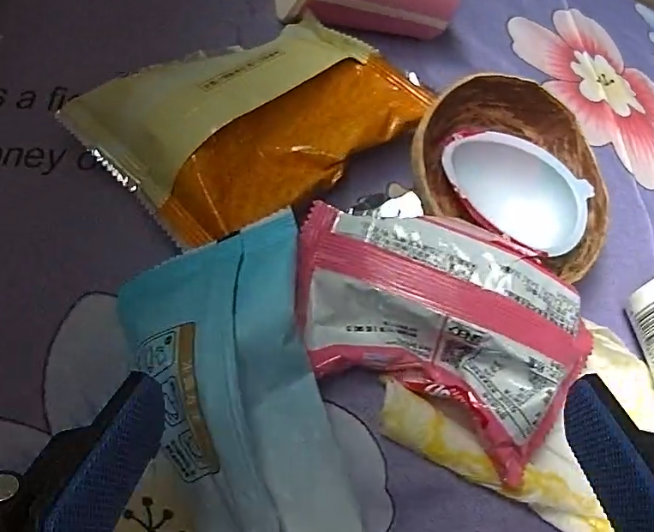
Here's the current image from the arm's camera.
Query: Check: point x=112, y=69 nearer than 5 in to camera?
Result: No
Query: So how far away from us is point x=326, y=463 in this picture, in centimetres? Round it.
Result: Approx. 13 cm
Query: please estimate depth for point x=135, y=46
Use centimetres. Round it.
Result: Approx. 23 cm
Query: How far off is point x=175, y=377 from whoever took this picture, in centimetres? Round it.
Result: Approx. 14 cm
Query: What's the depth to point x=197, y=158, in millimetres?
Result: Approx. 178 mm
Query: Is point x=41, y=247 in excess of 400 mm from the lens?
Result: No
